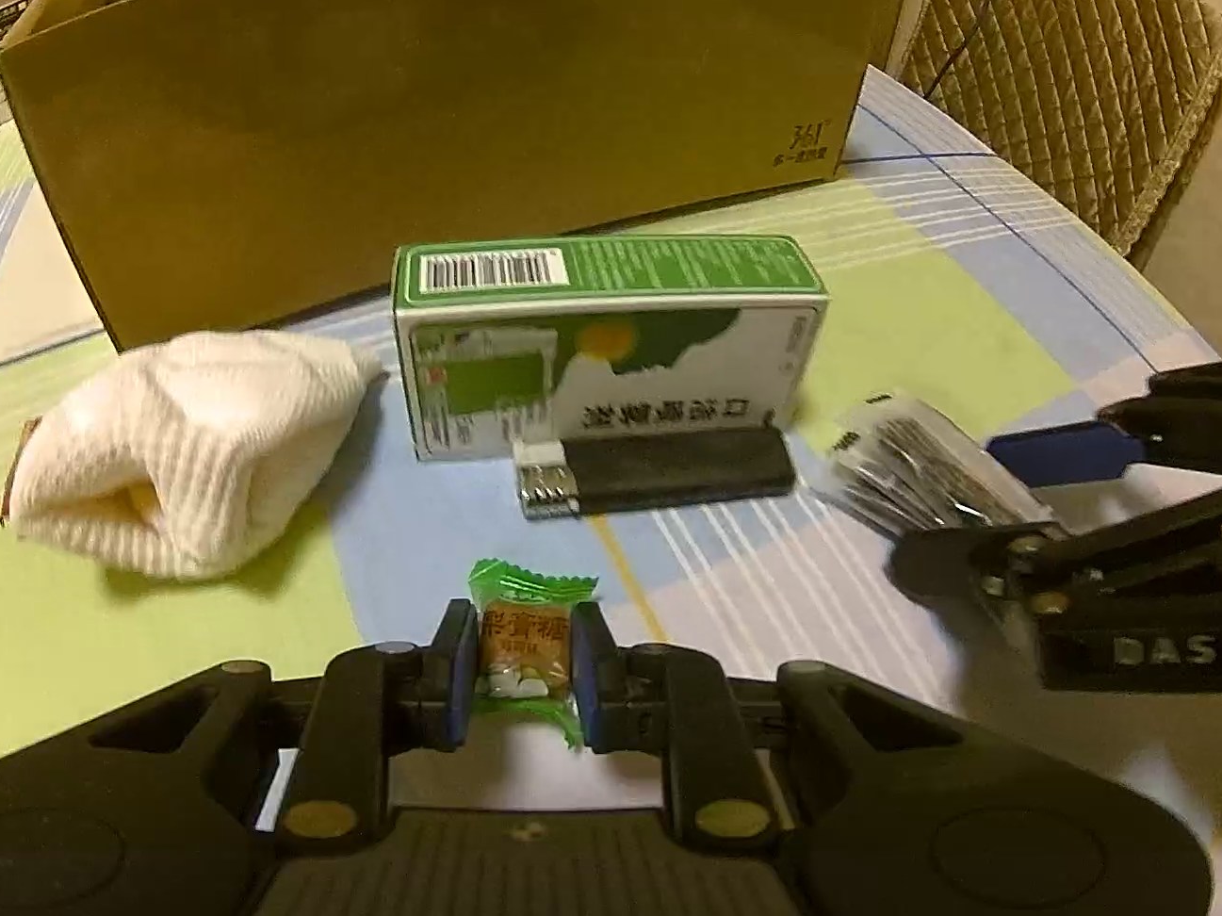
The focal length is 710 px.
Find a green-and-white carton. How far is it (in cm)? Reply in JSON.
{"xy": [585, 335], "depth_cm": 17.2}
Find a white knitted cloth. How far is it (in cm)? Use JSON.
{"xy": [182, 458], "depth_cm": 14.7}
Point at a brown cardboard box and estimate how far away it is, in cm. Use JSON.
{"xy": [255, 97], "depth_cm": 17.1}
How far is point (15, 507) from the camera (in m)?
0.134
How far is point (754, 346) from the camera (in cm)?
18.1
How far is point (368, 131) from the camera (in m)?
0.196
